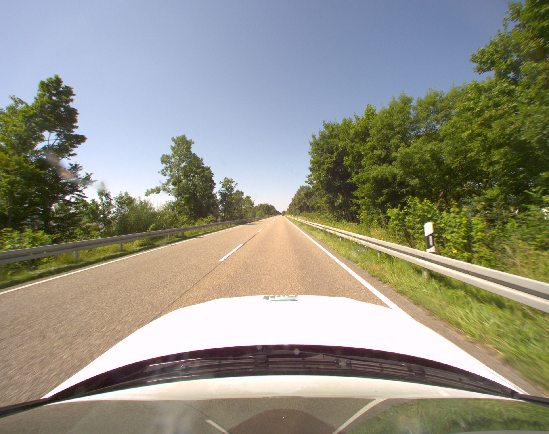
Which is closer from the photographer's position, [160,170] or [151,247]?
[151,247]

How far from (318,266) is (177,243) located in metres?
9.03

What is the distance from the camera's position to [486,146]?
779 centimetres

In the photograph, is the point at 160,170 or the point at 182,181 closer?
the point at 160,170

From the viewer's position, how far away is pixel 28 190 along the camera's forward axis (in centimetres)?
1266

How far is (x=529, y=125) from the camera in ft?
14.9

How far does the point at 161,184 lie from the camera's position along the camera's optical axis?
113 feet

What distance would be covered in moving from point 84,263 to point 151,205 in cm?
1203

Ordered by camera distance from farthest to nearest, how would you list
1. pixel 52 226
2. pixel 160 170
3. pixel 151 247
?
pixel 160 170
pixel 52 226
pixel 151 247

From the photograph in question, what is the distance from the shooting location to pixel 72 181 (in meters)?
16.2

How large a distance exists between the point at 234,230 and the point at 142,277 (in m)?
16.0

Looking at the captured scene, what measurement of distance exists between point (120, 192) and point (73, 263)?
19.6 meters

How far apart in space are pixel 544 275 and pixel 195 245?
11.5m

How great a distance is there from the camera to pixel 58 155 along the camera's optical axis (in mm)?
15903

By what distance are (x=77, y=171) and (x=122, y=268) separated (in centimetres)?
1639

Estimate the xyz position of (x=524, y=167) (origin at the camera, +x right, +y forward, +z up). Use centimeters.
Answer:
(930, 788, 180)

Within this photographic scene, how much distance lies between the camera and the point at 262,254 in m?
8.25

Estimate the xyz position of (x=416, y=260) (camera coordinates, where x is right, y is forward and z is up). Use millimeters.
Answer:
(2855, 4330, -871)

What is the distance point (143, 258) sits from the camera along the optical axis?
26.6 feet

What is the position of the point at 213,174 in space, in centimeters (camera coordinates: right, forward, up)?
(-1313, 4706, 912)

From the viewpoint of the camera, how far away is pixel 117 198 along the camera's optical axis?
23.4 meters

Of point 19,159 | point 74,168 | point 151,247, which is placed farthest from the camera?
point 74,168
